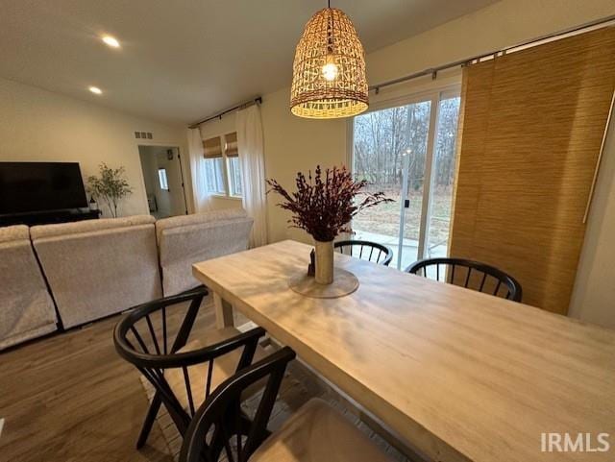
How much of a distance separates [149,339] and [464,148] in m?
2.85

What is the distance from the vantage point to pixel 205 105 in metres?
4.61

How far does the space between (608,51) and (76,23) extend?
4.26 meters

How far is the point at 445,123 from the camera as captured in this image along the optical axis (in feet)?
7.25

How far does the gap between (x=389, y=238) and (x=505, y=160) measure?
4.12ft

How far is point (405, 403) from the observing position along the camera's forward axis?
58 cm

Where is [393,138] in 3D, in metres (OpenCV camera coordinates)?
(0.87, -0.93, 2.61)

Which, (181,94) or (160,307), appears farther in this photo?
(181,94)

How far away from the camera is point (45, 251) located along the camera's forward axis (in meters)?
1.87

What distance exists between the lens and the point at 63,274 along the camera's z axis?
2.01 m

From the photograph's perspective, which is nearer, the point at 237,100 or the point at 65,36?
the point at 65,36

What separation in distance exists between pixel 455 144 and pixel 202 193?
5.40m

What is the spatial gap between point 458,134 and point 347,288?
5.36 feet

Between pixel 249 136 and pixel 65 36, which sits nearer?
pixel 65 36

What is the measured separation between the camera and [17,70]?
3.73 meters

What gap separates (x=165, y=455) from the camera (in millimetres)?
1245

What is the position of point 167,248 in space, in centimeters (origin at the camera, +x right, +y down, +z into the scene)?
(-126, 16, 233)

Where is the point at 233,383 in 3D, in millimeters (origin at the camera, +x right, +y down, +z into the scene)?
(-196, 407, 689)

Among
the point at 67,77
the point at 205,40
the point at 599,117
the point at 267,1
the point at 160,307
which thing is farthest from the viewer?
the point at 67,77

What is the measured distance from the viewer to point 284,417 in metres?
1.44

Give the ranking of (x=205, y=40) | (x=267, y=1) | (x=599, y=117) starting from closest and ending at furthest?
(x=599, y=117) → (x=267, y=1) → (x=205, y=40)

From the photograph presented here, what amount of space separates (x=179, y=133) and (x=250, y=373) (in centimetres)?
685

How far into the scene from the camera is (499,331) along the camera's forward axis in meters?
0.83
